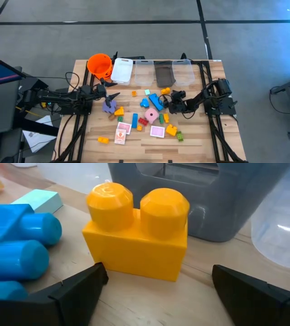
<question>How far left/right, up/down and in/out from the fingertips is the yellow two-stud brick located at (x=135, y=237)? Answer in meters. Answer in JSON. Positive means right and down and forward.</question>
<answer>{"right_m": -0.016, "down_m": -0.030, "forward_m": -0.016}</answer>
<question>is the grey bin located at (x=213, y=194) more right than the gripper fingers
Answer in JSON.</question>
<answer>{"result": true}</answer>
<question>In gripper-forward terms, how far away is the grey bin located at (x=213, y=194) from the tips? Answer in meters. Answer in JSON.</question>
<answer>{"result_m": 0.013}</answer>
